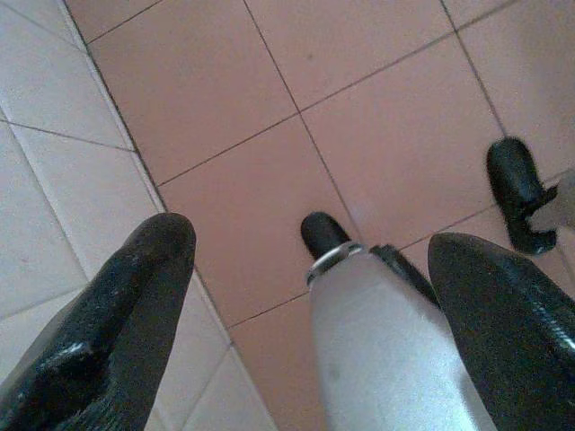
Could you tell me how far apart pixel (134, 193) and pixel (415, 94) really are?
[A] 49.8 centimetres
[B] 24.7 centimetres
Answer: [A]
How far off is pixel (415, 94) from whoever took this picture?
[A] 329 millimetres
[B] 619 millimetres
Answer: [B]
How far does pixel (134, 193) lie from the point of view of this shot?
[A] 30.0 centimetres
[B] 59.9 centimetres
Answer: [B]
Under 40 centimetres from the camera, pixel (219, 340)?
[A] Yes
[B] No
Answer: [B]
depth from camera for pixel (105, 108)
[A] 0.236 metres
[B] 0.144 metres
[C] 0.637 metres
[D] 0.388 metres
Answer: [C]
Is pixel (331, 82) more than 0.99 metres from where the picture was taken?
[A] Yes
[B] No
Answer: [B]
